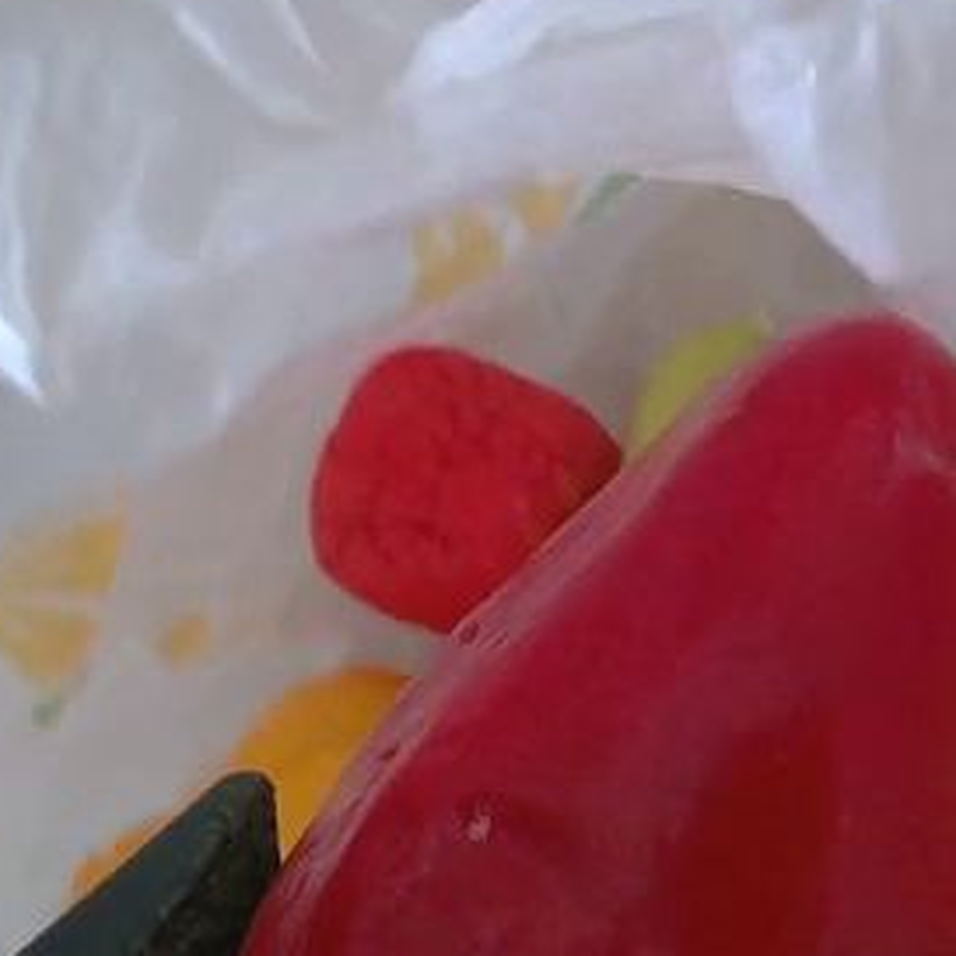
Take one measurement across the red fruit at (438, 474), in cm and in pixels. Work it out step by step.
Physical size ≈ 5.3 cm
Endpoints: (338, 578), (528, 382)
Size in pixels = √((528 - 338)² + (578 - 382)²) = 273 px
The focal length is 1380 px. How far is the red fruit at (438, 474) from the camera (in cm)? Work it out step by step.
Distance = focal length · physical size / size in pixels = 1380 · 5.3 / 273 = 26.8 cm
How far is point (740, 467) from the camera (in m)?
0.092
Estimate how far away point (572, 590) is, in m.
0.089
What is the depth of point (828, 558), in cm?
8.7
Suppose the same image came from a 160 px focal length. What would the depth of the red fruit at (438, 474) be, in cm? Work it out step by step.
Distance = focal length · physical size / size in pixels = 160 · 5.3 / 273 = 3.1 cm
